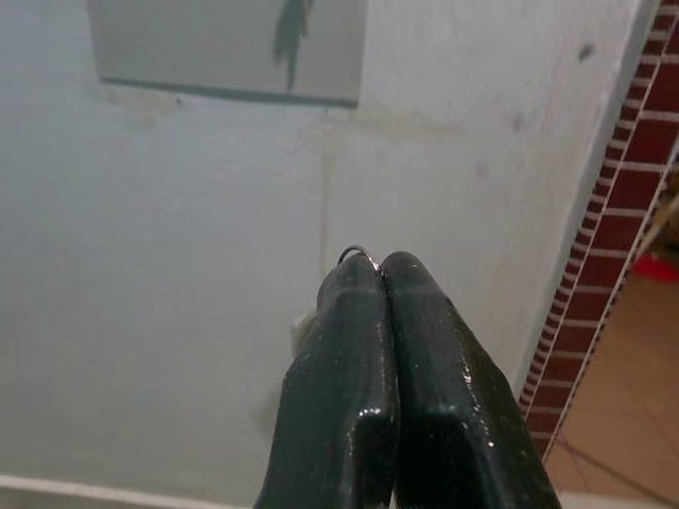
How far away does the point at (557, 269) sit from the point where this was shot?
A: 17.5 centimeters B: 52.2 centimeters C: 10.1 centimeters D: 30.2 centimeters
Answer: B
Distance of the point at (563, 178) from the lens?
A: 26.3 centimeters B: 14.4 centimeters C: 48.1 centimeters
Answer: C
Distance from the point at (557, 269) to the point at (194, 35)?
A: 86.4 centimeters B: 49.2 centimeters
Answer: B
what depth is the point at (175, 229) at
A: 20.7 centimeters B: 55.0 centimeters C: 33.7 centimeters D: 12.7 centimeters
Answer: B
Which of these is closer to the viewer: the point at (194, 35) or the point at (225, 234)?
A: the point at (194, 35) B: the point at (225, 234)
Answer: A
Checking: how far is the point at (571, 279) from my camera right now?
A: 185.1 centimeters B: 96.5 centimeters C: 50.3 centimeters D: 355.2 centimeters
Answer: C
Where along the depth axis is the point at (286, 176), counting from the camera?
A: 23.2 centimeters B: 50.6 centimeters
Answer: B
